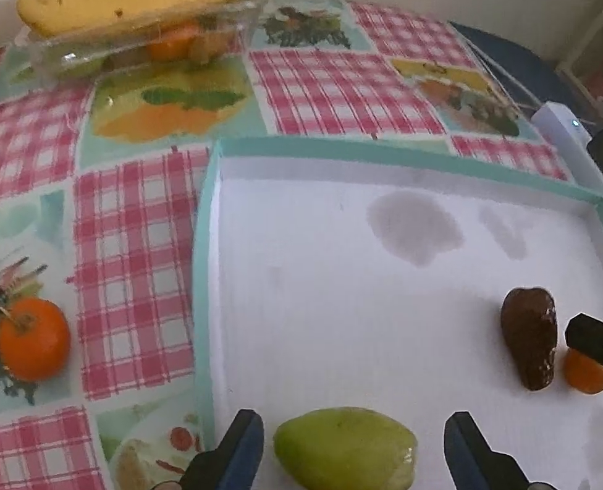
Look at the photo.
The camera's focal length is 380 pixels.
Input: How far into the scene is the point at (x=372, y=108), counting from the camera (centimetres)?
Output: 26.0 cm.
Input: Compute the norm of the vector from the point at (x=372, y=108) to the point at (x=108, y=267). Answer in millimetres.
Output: 200 mm.
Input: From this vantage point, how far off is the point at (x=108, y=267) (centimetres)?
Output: 17.5 cm.
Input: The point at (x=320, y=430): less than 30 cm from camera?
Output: Yes.
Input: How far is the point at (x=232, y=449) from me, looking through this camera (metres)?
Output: 0.088 m.
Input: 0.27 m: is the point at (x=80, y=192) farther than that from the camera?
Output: No.
